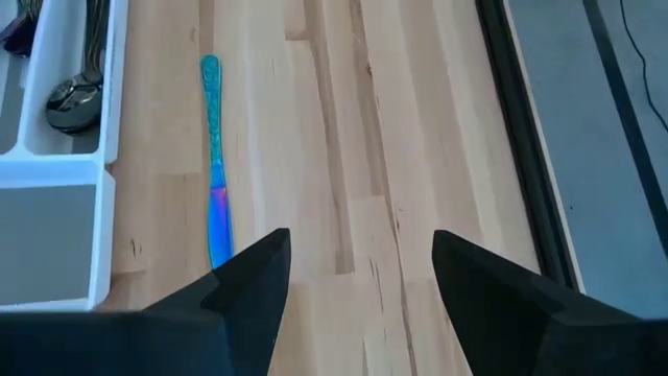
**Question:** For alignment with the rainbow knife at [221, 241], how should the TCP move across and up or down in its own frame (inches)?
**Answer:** 4.3 in to the left and 3.6 in down

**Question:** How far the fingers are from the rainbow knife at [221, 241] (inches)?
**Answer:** Roughly 8.6 in

